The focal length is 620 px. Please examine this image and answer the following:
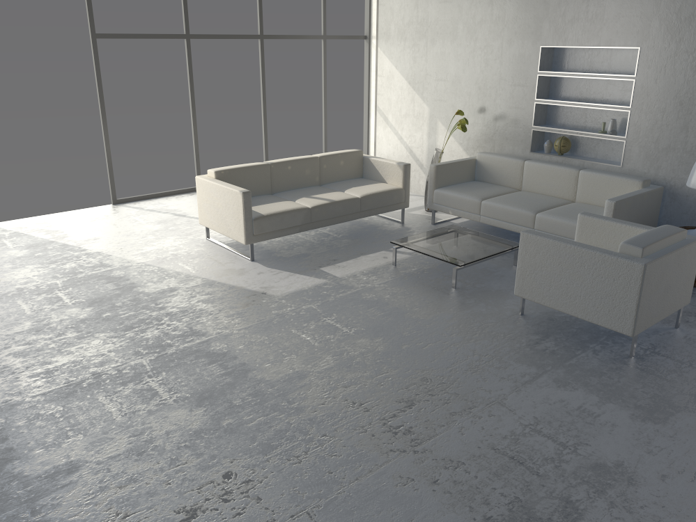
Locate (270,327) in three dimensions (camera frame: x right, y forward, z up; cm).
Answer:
(-49, 392, -42)

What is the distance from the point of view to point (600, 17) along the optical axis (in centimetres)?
521

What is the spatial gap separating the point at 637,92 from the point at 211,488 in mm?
4570

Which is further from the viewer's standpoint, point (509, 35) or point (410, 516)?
point (509, 35)

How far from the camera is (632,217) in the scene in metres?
4.85

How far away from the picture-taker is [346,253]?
5.27 metres

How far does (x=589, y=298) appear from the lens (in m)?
3.61

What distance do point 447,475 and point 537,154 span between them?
4133 mm

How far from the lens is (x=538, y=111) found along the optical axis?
5925 millimetres

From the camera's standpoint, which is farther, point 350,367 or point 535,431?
point 350,367

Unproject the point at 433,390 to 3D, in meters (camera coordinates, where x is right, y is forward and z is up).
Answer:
(0.45, 3.22, -0.68)

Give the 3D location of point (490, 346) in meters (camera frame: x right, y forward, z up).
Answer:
(0.85, 3.69, -0.51)

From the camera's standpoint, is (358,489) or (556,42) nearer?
(358,489)

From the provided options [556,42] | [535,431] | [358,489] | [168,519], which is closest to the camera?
[168,519]

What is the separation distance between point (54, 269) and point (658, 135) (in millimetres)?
4992

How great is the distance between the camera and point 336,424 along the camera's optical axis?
2935 millimetres

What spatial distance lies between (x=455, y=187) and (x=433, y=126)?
123 centimetres

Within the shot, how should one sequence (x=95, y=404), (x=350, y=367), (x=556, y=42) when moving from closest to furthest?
(x=95, y=404) → (x=350, y=367) → (x=556, y=42)

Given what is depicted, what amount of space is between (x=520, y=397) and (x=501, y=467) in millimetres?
590

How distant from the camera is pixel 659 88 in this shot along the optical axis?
4978 mm

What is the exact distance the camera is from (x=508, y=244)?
16.1 feet

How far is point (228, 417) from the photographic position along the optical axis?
118 inches

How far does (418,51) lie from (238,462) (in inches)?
212
